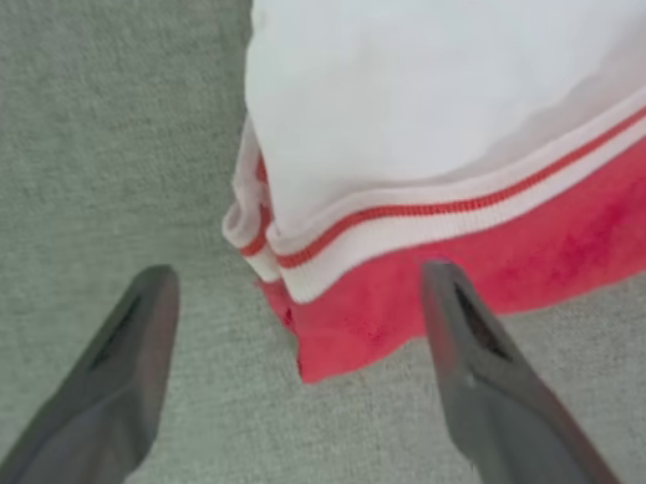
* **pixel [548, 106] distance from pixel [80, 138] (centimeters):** 11
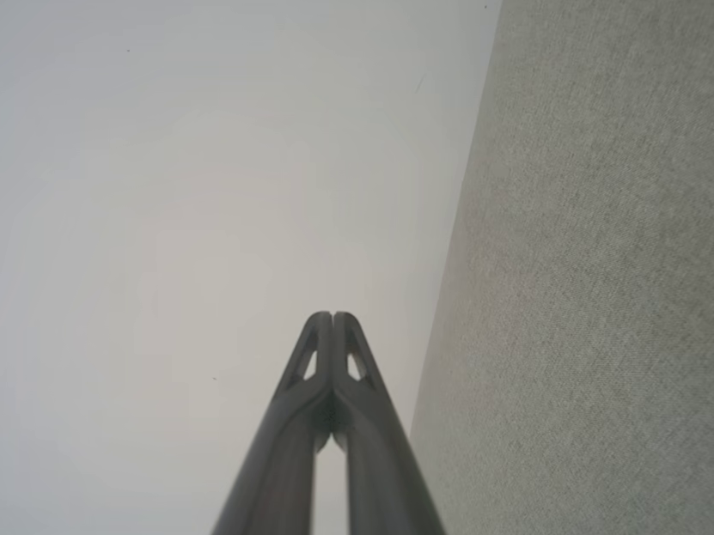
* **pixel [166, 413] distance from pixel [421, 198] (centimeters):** 53
